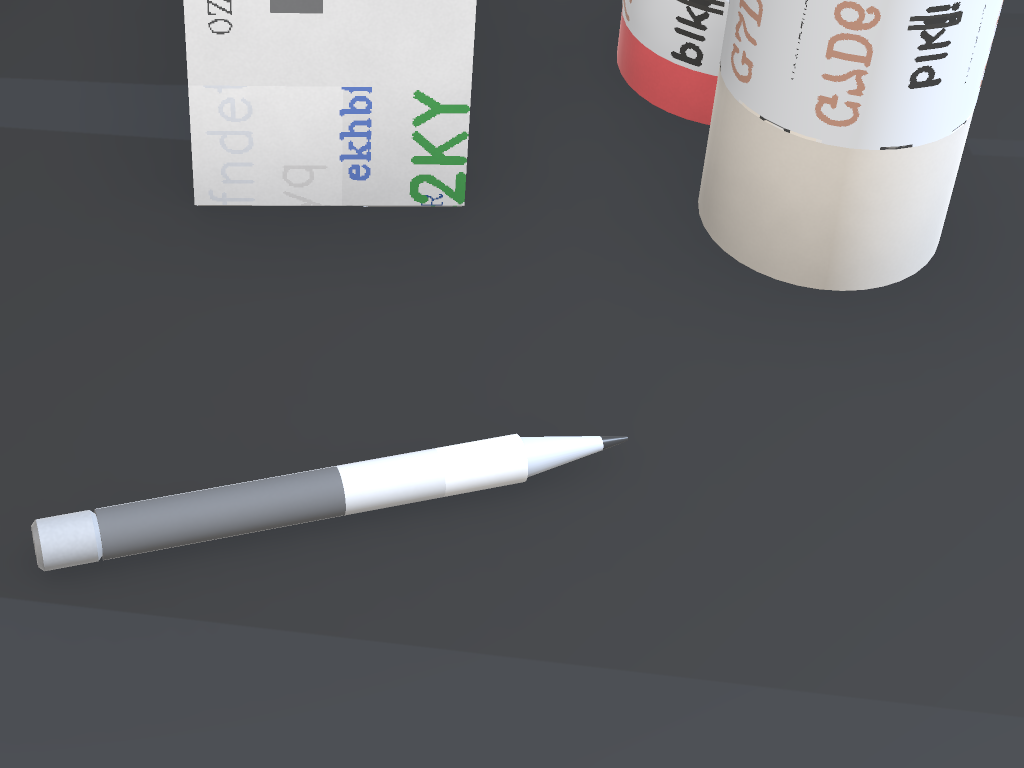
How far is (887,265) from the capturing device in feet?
1.465

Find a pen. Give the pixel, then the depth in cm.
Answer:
[301, 497], 37.3 cm

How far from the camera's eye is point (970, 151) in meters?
0.497

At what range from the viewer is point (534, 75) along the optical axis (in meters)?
0.512

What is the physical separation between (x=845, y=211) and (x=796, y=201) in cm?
1.1

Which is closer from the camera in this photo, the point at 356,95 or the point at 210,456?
the point at 210,456

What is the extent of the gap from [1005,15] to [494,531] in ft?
0.868

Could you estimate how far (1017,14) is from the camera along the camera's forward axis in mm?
554

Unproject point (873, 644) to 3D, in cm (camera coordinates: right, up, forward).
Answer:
(7.0, -5.0, 36.5)

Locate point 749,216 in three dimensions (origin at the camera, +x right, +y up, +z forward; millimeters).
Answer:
(56, 39, 445)

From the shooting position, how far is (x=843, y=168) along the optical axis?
42.6 centimetres

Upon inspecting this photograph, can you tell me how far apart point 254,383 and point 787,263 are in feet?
0.423

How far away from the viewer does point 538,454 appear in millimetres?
388

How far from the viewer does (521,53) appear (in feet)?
1.705

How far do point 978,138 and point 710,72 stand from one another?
2.96 inches

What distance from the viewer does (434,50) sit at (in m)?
0.433

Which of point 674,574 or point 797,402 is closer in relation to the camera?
point 674,574

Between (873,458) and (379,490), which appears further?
(873,458)
